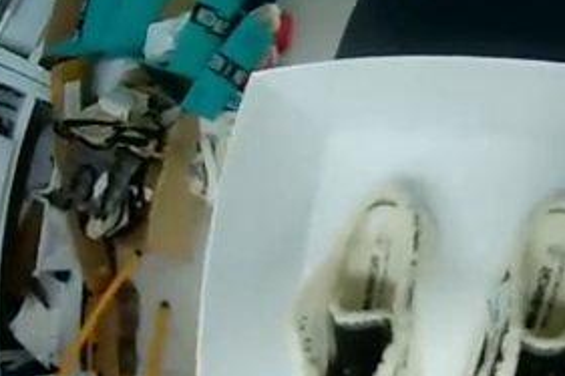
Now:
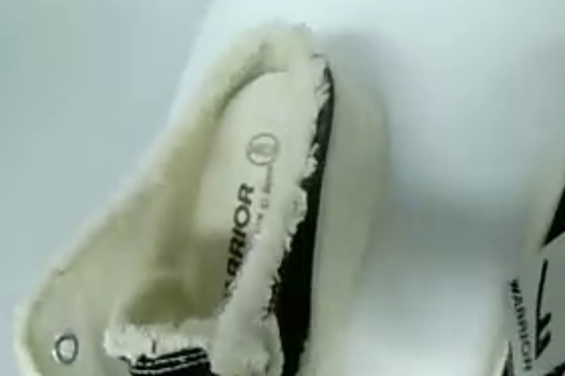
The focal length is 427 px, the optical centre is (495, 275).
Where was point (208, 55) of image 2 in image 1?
[338, 178]
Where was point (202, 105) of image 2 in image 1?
[350, 216]
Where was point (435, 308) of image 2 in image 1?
[460, 310]
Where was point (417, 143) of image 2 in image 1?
[452, 237]
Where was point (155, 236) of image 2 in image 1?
[332, 276]
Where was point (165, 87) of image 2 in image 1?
[312, 192]
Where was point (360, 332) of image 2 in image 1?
[427, 320]
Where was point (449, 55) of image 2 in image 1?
[466, 192]
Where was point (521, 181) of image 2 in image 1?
[498, 255]
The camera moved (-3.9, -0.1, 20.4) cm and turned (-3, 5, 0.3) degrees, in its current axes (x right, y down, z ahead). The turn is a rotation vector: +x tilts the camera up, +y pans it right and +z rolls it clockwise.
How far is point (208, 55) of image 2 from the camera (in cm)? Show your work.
In image 1: (338, 178)
Lens distortion: too large to triangulate
Depth by eye ≈ 15.5 cm
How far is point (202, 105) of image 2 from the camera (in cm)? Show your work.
In image 1: (350, 216)
Lens distortion: too large to triangulate
Depth by eye ≈ 12.8 cm
